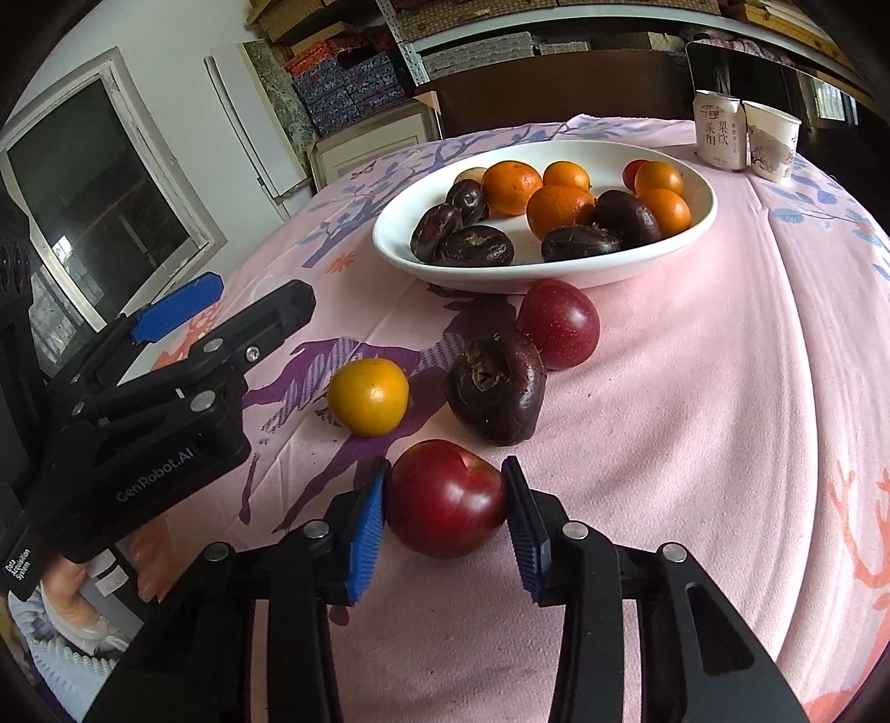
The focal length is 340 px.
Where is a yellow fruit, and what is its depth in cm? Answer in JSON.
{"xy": [367, 396], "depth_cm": 14.3}
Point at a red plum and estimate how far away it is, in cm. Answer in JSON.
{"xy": [559, 322], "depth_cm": 13.0}
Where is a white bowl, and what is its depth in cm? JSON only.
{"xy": [562, 273], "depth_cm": 13.8}
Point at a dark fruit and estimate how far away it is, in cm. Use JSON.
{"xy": [494, 386], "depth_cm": 12.7}
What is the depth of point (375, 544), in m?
0.089
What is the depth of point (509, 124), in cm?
89.7
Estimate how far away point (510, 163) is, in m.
0.215
